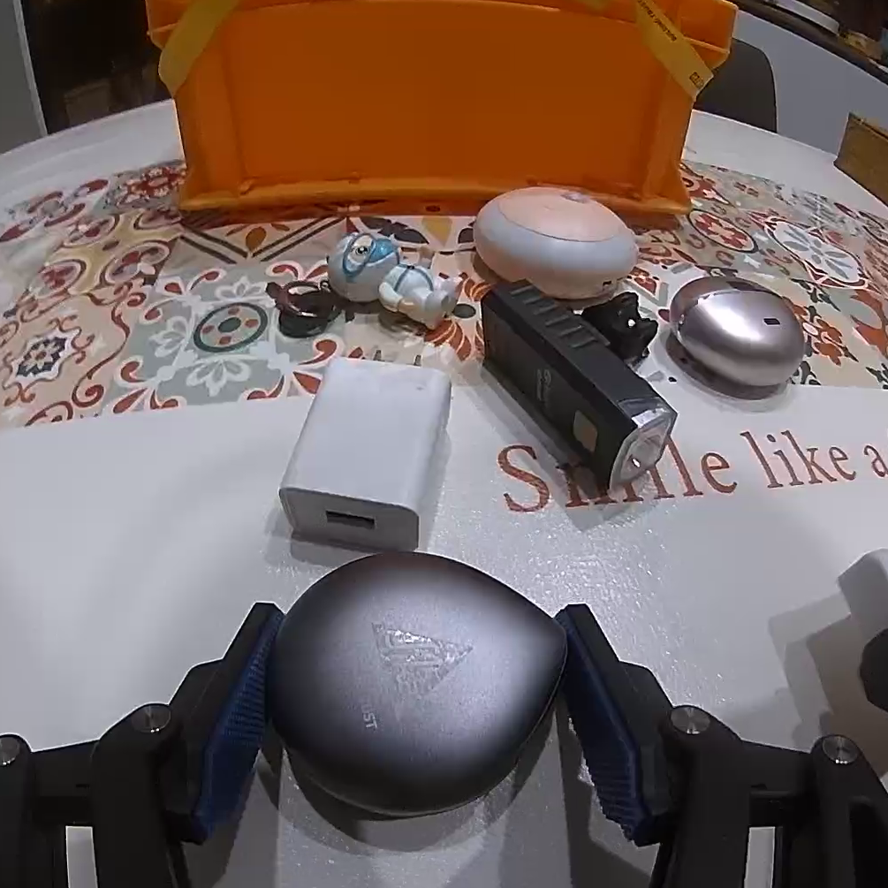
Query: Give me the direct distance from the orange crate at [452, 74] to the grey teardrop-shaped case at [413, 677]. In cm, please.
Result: ~25 cm
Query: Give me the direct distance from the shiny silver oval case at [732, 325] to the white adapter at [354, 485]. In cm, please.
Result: ~15 cm
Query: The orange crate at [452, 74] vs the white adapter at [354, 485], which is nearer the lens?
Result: the white adapter
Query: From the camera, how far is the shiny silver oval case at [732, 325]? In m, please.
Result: ~0.17 m
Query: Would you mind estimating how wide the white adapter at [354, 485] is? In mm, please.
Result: ~35 mm
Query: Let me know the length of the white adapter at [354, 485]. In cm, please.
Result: ~5 cm
